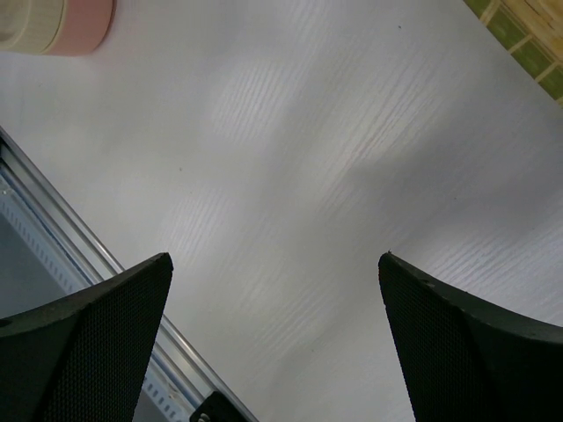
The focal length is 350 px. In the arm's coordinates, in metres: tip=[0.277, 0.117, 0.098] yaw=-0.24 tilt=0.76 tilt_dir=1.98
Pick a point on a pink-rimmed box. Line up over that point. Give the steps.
Pink-rimmed box: at (66, 21)
Where the gripper would land: (341, 212)
Offset right in the picture ≈ -0.205 m
Offset up in the picture ≈ 0.124 m
Picture right, in the arm's axes = (cos(yaw), sin(yaw)) = (cos(-0.24), sin(-0.24)) = (0.971, -0.238)
Picture up, in the arm's axes = (-sin(yaw), cos(yaw)) = (0.238, 0.971)
Move = offset right × picture right + offset up × picture up = -0.205 × (0.971, -0.238) + 0.124 × (0.238, 0.971) = (-0.170, 0.169) m
New position = tip + move = (0.277, 0.117) + (-0.170, 0.169) = (0.107, 0.286) m
Length of the move = √((-0.170)² + 0.169²) = 0.240 m
Lined up already (within 0.02 m)? 0.240 ≥ 0.02, so no
